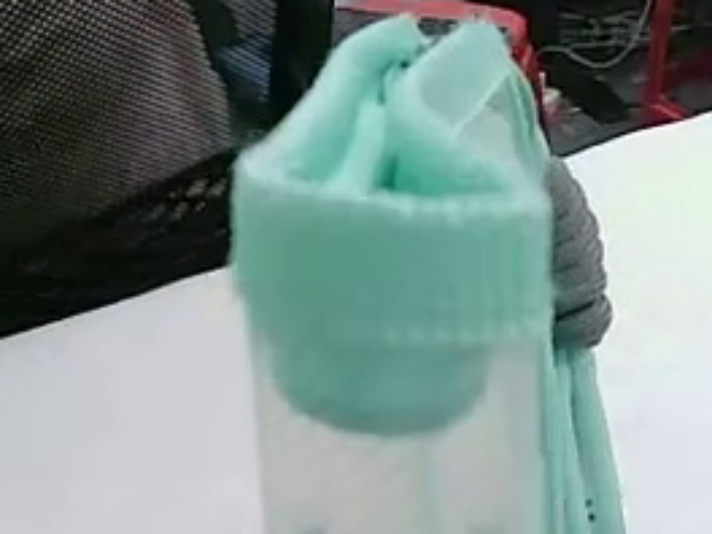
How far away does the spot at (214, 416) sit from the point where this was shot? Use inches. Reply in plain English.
The camera sees the spot at (214, 416) at a depth of 15.7 in.
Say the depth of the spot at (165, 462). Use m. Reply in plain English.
In this image, the depth of the spot at (165, 462) is roughly 0.385 m.
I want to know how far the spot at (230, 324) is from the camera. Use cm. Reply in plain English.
The estimated depth of the spot at (230, 324) from the camera is 43.5 cm.
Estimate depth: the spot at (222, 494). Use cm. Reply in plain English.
The distance from the camera to the spot at (222, 494) is 36.8 cm.
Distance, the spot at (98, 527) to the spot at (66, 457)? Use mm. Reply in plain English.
Between the spot at (98, 527) and the spot at (66, 457), the distance is 36 mm.
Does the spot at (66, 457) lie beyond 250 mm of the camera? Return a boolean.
true
